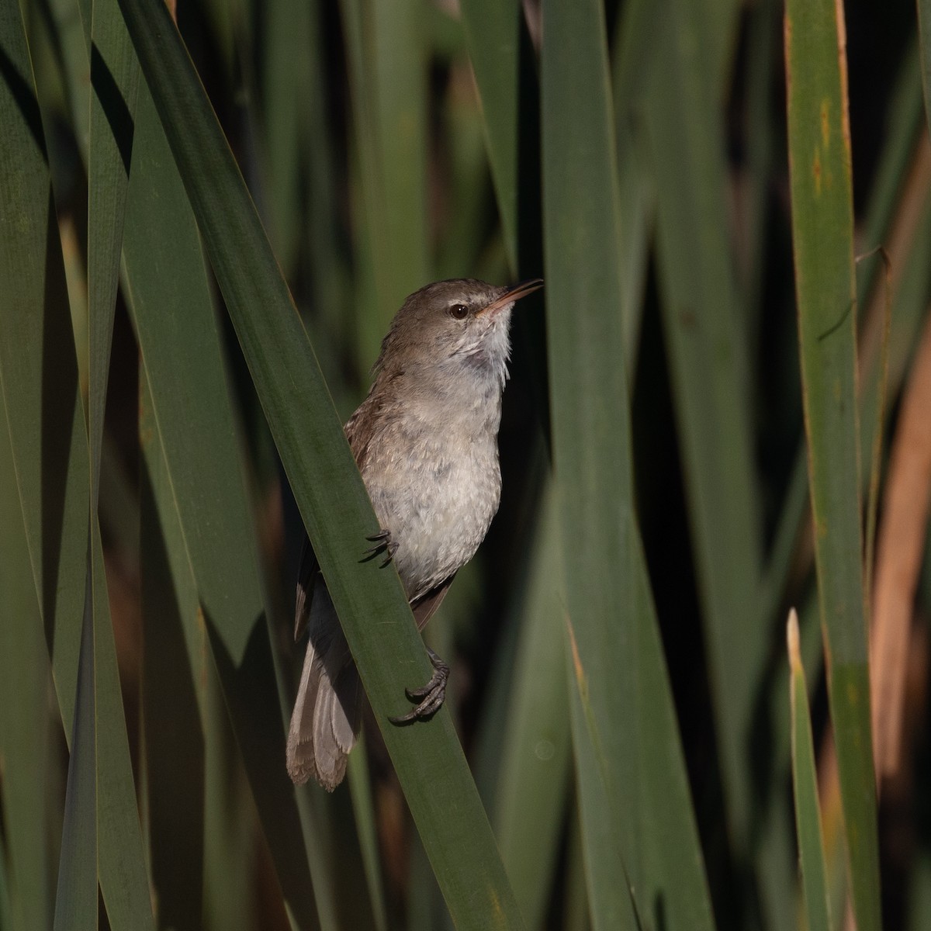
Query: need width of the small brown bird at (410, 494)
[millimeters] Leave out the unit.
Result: 39
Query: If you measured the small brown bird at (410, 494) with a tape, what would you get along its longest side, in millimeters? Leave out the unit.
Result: 155
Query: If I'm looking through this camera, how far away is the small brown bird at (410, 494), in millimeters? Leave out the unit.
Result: 478
